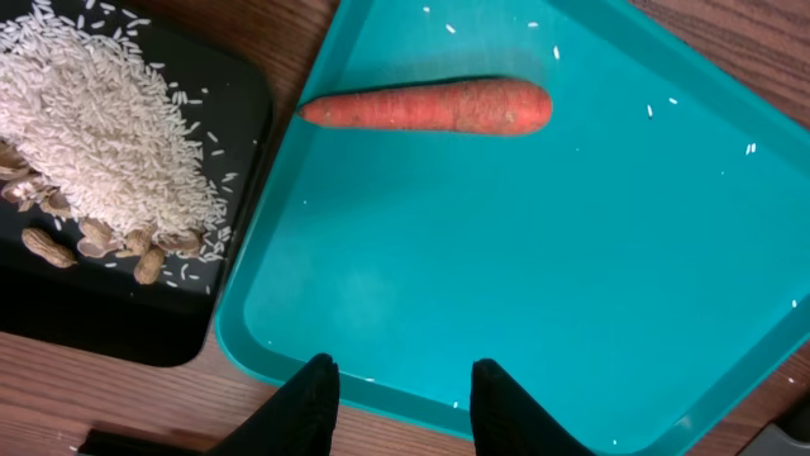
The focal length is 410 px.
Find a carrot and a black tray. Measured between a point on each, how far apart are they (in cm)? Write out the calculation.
Carrot: pixel (430, 107), depth ≈ 20.1 cm
Black tray: pixel (241, 114), depth ≈ 21.8 cm
Offset in the image plane ≈ 10.0 cm
Depth offset = 21.8 - 20.1 = 1.7 cm
Straight-line distance = √(offset in the image plane² + depth offset²) = √(10.0² + 1.7²) = 10.1 cm
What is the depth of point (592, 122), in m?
0.240
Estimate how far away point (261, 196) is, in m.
0.226
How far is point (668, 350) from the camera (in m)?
0.328
